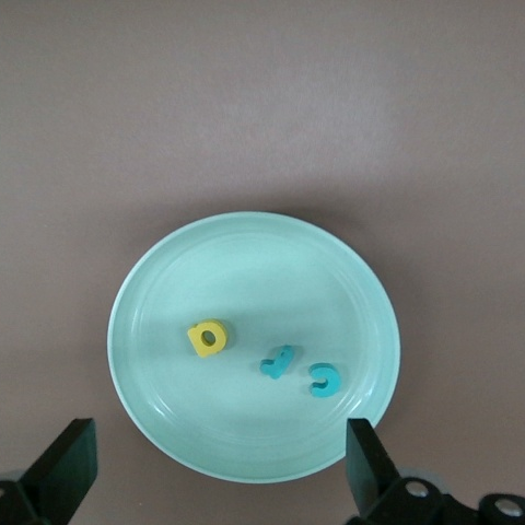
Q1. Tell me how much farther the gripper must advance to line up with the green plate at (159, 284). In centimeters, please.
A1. 13.2

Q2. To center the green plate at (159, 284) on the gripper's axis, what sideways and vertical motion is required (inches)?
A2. 2.1 to the left; 1.5 up

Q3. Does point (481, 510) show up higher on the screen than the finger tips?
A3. no

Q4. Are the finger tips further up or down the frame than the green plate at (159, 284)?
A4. down

